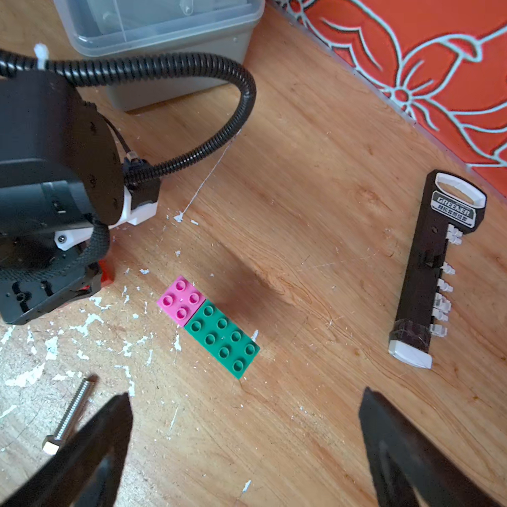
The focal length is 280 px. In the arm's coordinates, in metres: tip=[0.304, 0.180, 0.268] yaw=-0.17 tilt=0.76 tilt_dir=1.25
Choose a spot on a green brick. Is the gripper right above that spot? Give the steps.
Green brick: at (222, 338)
Spot straight below the gripper: (221, 364)
Error right in the image ~ 0.000 m
Error up in the image ~ 0.020 m
Image right, in the arm's axes = (cos(yaw), sin(yaw)) = (cos(-0.17), sin(-0.17)) = (0.986, -0.169)
Image up, in the arm's axes = (-sin(yaw), cos(yaw)) = (0.169, 0.986)
Move = error right * image right + error up * image up = 0.000 * (0.986, -0.169) + 0.020 * (0.169, 0.986) = (0.003, 0.020) m
Target = tip + move = (0.304, 0.180) + (0.003, 0.020) = (0.307, 0.200) m
Length of the move = sqrt(0.003**2 + 0.020**2) = 0.02022 m
Lined up (within 0.02 m)? 0.02022 >= 0.02, so no
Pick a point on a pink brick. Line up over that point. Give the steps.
Pink brick: at (181, 301)
Spot straight below the gripper: (221, 364)
Error right in the image ~ -0.038 m
Error up in the image ~ 0.049 m
Image right, in the arm's axes = (cos(yaw), sin(yaw)) = (cos(-0.17), sin(-0.17)) = (0.986, -0.169)
Image up, in the arm's axes = (-sin(yaw), cos(yaw)) = (0.169, 0.986)
Move = error right * image right + error up * image up = -0.038 * (0.986, -0.169) + 0.049 * (0.169, 0.986) = (-0.029, 0.055) m
Target = tip + move = (0.304, 0.180) + (-0.029, 0.055) = (0.275, 0.235) m
Length of the move = sqrt((-0.029)**2 + 0.055**2) = 0.062 m
Lined up before moving (within 0.02 m)? 0.062 >= 0.02, so no
